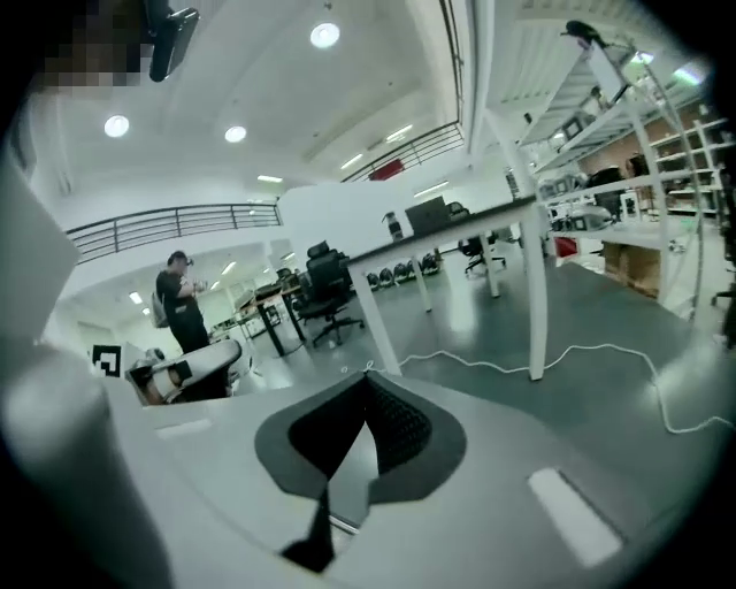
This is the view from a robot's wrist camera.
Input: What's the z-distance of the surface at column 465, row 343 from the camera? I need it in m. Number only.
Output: 1.02
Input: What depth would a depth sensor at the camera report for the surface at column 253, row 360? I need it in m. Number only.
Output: 2.16
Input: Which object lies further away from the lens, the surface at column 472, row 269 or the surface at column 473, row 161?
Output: surface at column 473, row 161
